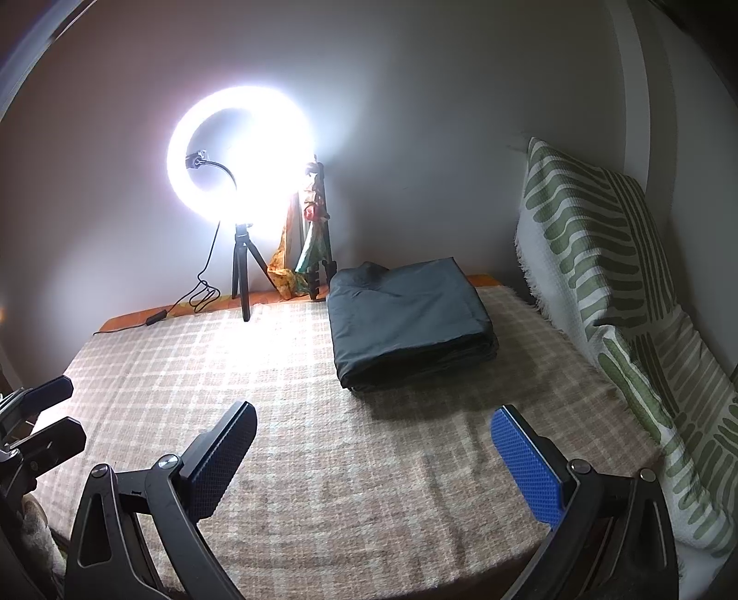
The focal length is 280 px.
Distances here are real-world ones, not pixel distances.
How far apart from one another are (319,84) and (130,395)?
27.64 inches

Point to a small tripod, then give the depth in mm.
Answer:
(242, 276), 558 mm

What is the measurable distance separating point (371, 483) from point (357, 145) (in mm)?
630

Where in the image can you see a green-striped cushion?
[613,295]

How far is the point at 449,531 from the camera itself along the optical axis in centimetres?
19.9

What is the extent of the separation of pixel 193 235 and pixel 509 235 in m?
0.858

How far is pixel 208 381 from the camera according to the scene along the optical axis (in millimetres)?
388

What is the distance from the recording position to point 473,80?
0.517 m

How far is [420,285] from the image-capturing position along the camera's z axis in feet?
1.630

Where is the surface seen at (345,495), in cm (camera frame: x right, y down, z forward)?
(-2.2, 18.4, 23.9)

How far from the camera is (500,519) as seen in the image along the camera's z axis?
0.201 m

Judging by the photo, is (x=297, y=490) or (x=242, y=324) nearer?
(x=297, y=490)

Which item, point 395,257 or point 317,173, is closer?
point 317,173

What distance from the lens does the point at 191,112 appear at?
32.8 centimetres

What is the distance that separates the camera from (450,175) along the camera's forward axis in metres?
0.646

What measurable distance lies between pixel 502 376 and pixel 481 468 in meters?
0.177

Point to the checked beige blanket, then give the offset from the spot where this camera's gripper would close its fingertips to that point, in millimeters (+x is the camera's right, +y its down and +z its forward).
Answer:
(300, 369), offset (-103, 53, 289)

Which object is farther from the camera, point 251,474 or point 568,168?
point 568,168

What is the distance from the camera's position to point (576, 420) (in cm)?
30.0

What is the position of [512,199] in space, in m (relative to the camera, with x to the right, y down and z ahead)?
(0.429, -0.329, 0.713)
